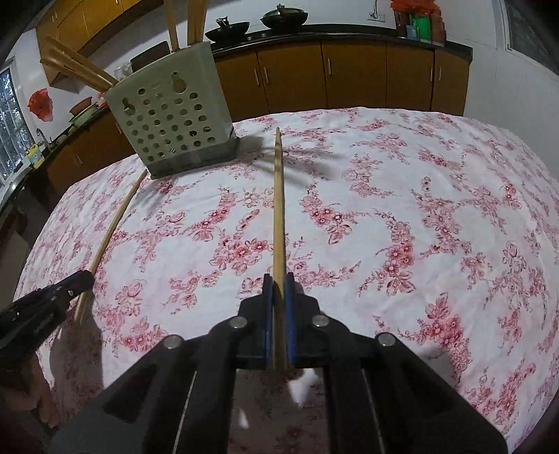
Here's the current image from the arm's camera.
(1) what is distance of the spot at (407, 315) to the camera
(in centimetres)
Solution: It's about 10.2 centimetres away.
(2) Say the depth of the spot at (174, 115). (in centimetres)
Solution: The depth is 19.1 centimetres.
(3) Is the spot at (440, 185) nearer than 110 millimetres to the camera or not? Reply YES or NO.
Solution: NO
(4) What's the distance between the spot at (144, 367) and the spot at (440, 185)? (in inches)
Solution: It's about 9.8 inches.
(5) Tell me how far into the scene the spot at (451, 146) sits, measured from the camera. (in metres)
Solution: That's 0.206 metres.
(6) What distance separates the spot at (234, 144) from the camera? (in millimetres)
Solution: Close to 245 millimetres.
